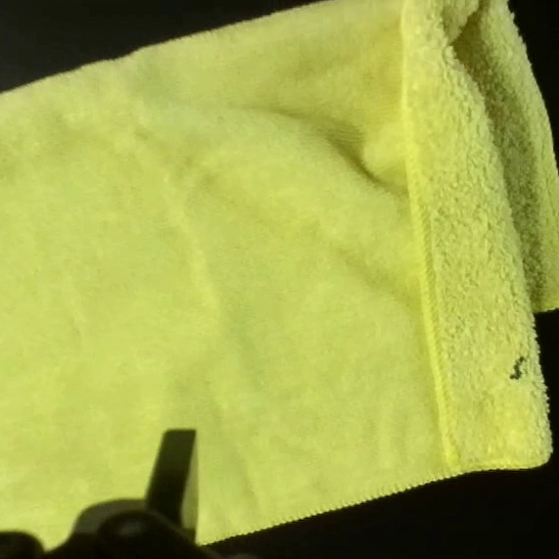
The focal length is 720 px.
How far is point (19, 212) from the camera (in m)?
0.281
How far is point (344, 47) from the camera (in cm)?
27.0
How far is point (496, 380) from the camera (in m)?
0.286
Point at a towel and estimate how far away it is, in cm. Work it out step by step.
Pixel: (225, 237)
Opposite edges: (120, 59), (230, 535)
Size in pixels = √((230 - 120)² + (535 - 59)²) = 489 px
True size ≈ 19.9 cm
Distance = focal length × true size / size in pixels = 720 × 19.9 / 489 = 29.3 cm
